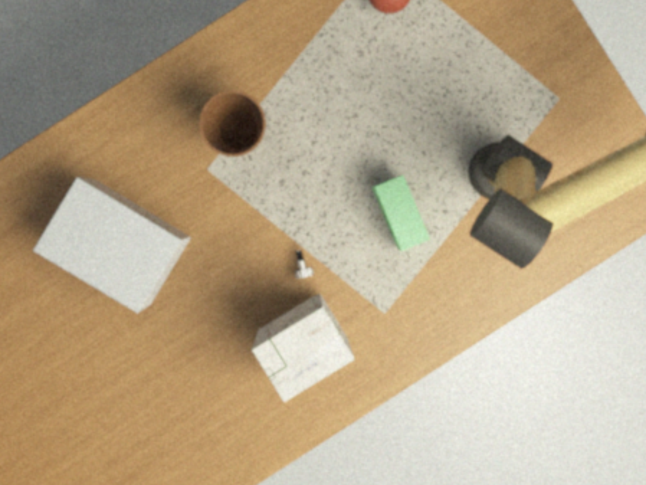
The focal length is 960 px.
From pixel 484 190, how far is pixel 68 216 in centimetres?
49.8

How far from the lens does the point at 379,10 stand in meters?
1.173

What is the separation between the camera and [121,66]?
1929mm

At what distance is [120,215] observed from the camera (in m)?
1.108

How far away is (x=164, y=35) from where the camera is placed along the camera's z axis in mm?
1928

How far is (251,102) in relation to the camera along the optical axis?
3.660ft

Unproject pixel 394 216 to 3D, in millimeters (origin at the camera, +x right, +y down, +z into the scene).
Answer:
(87, -31, 1161)

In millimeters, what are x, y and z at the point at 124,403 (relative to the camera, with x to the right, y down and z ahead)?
(-251, 203, 1216)

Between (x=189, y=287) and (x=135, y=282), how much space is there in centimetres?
11.1

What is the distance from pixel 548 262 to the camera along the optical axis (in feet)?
4.003

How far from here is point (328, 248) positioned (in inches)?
47.74

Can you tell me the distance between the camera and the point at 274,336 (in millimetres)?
1055

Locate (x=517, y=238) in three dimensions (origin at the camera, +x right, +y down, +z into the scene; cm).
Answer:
(18.4, -0.4, 91.3)

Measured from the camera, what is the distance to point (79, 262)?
111.0 cm
